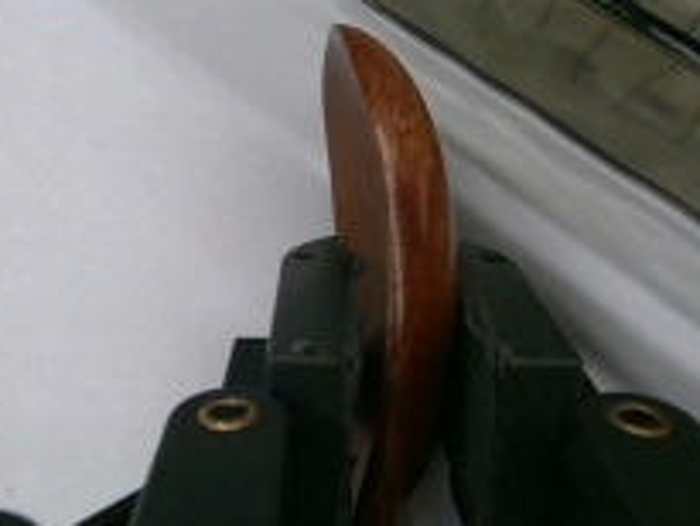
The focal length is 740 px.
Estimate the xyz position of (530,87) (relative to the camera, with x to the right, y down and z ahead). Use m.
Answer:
(0.029, -0.029, 0.122)

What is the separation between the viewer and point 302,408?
0.234 feet

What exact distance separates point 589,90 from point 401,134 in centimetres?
4.5

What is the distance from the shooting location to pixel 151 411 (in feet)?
0.358

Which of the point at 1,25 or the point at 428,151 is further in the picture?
the point at 1,25

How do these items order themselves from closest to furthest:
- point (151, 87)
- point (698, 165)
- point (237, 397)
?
point (237, 397) → point (698, 165) → point (151, 87)

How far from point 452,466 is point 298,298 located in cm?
2.5

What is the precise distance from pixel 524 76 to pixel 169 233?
63mm

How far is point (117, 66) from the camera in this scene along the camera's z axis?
0.432 ft

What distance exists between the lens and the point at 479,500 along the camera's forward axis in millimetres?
74

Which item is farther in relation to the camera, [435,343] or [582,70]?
[582,70]

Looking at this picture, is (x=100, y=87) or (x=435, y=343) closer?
(x=435, y=343)

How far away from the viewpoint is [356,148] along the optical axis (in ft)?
0.290

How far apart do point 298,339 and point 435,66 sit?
2.86 inches

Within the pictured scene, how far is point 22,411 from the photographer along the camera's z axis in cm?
10.9

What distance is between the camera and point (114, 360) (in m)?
0.112

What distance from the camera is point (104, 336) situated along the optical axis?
0.372ft

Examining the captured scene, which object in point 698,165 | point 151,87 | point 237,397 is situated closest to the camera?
point 237,397

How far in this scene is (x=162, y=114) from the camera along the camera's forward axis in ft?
0.420

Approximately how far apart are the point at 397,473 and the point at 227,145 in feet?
0.223

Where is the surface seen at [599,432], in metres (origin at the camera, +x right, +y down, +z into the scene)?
(0.022, 0.015, 0.066)

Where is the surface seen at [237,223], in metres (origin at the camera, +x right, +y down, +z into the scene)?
(-0.018, -0.006, 0.120)

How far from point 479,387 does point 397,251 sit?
0.017 metres
